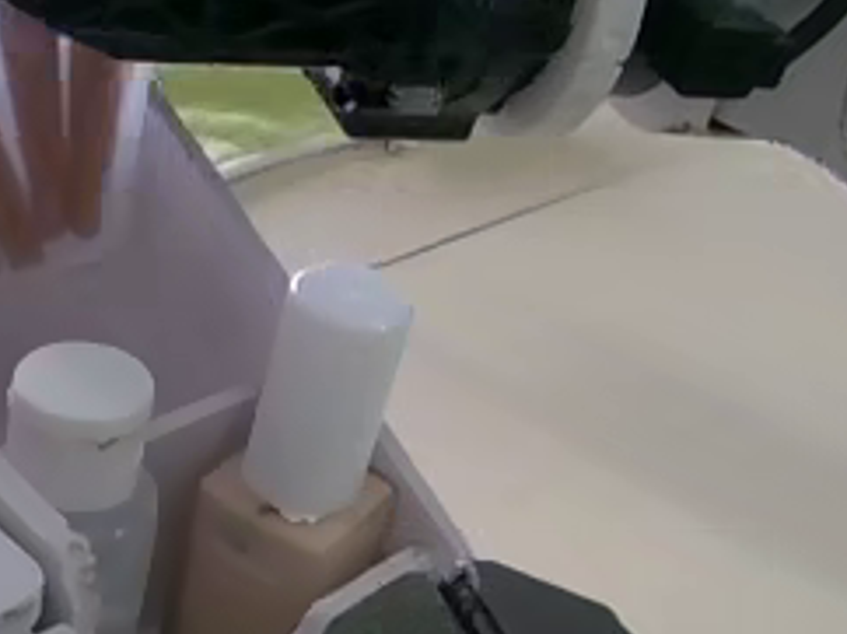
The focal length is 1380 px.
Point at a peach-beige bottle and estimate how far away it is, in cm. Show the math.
Pixel: (292, 516)
Edge pixels: (223, 464), (393, 507)
Size in pixels = √((393 - 223)² + (507 - 464)²) = 175 px
Real size ≈ 3.7 cm
Distance = focal length · real size / size in pixels = 1380 · 3.7 / 175 = 29.2 cm
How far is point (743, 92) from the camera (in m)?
0.28
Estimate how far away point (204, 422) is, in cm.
26.5
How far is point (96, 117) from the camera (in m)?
0.29
